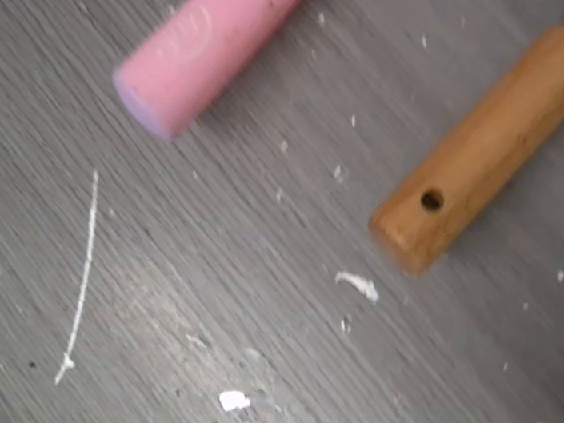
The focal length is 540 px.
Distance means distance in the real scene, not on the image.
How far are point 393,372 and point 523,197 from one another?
7.0 centimetres

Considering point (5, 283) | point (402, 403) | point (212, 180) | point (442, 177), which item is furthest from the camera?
point (5, 283)

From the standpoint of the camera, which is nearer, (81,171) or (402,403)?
(402,403)

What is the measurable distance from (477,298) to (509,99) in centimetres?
6.0

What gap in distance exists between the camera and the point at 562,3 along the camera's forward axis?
17.7cm

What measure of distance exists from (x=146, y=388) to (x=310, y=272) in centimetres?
7.7

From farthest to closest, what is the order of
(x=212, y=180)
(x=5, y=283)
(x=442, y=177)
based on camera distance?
(x=5, y=283), (x=212, y=180), (x=442, y=177)

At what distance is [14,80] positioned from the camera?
23.4cm

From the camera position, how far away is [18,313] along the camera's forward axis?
0.224m

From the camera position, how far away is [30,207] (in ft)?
0.743

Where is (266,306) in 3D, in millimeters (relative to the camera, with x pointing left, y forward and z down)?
(5, 194, 33)

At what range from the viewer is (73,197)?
0.221 metres

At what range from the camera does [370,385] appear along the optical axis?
0.180m

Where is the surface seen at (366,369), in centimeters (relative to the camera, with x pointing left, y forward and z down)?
(-3.0, 18.1, 5.2)

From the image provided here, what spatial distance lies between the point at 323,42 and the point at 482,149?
0.074m

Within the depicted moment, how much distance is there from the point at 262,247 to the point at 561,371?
10.9 cm

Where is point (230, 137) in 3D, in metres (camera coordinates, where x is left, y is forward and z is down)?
(0.018, 0.204, -0.024)

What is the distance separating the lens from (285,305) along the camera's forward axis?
0.192 metres

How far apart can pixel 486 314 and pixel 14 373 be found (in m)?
0.185

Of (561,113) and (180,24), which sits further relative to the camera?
(180,24)

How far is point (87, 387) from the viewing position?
0.695 feet

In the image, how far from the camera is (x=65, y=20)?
0.230 m

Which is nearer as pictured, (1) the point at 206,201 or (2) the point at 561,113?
(2) the point at 561,113
